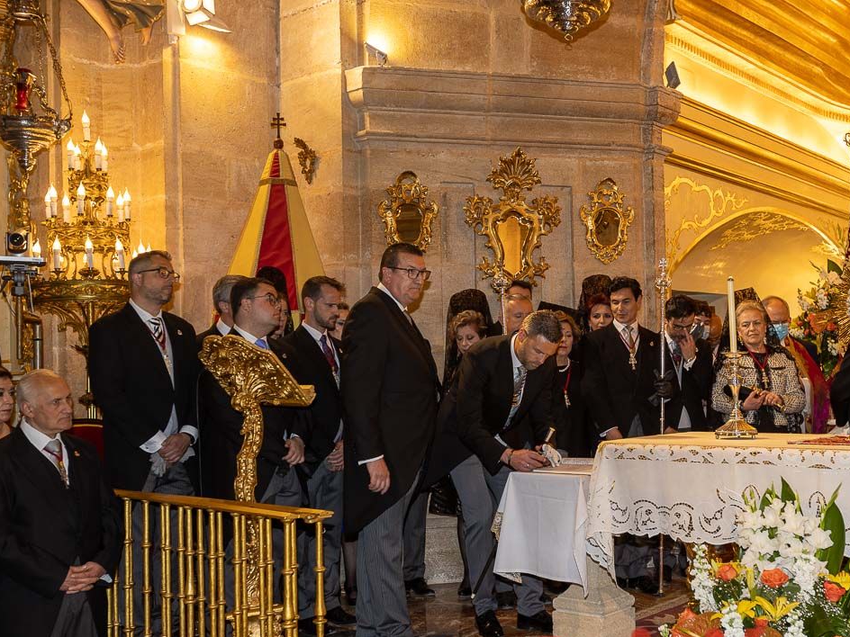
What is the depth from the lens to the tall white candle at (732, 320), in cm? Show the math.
Edges: (730, 276), (734, 355)
True size parallel to the image plane ~ 33.4 cm
Apparent size = sqrt((734 - 730)**2 + (355 - 276)**2) = 79 px
Focal length ~ 1110 px
Distance = focal length * true size / apparent size = 1110 * 33.4 / 79 = 469.3 cm
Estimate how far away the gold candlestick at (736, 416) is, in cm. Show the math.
Edges: (736, 352), (736, 439)
True size parallel to the image plane ~ 37.9 cm
Apparent size = 439 - 352 = 87 px
Distance = focal length * true size / apparent size = 1110 * 37.9 / 87 = 483.6 cm
